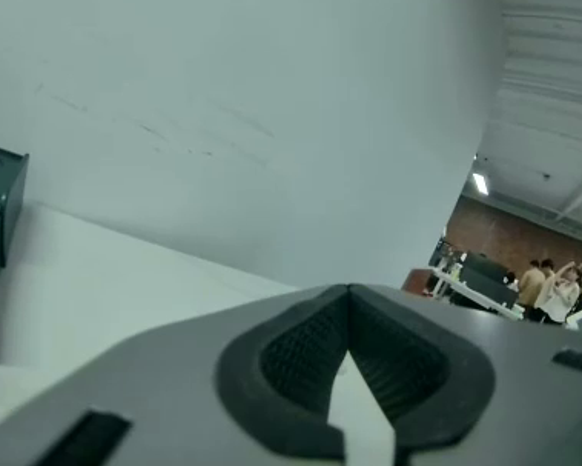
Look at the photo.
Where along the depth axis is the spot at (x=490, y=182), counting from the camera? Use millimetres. Looks like 3601 mm.
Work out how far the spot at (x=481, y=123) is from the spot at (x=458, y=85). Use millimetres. Straight line: 579 mm.
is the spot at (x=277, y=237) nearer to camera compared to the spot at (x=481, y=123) Yes.
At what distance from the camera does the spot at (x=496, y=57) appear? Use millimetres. About 826 mm from the camera.
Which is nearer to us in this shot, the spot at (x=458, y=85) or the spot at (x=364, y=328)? It looks like the spot at (x=364, y=328) is nearer.
